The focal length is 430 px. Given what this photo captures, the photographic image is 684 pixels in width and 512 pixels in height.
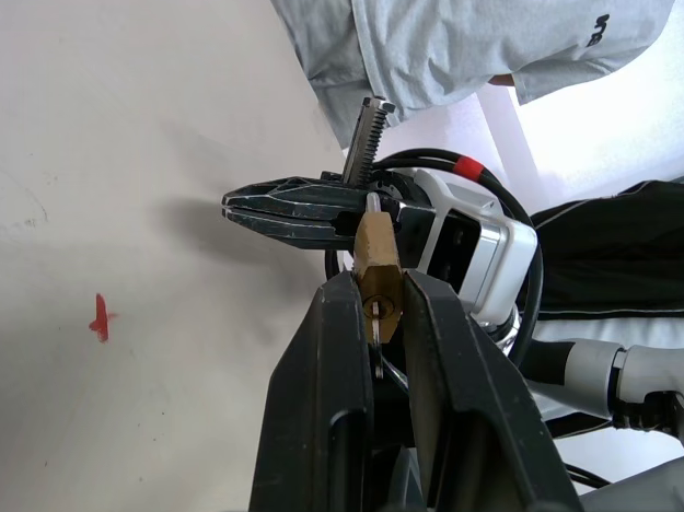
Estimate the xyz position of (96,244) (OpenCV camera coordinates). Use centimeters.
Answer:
(-8.6, -0.4, 14.9)

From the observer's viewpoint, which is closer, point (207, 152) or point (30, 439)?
point (30, 439)

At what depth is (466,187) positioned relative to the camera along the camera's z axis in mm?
212

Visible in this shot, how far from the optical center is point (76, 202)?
14.7cm

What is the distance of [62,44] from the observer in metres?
0.168

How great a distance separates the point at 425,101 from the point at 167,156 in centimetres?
52.0

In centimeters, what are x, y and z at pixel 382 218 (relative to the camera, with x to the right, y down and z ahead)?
(1.2, -1.1, 12.4)

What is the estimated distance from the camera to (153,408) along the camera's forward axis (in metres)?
0.146

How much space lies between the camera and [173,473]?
0.144 meters

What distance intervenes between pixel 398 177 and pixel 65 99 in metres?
0.147

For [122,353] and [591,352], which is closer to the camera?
[122,353]

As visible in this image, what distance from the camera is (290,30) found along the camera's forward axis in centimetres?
62.7

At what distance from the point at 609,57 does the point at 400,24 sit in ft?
1.074

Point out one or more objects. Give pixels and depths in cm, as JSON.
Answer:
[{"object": "key", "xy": [378, 342], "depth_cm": 10.7}]

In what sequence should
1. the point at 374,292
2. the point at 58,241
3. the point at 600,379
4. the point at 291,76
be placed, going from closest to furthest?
the point at 374,292, the point at 58,241, the point at 600,379, the point at 291,76

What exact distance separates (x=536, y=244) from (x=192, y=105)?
0.674ft

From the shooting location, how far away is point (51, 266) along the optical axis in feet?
0.426

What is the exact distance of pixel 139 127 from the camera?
7.80 inches
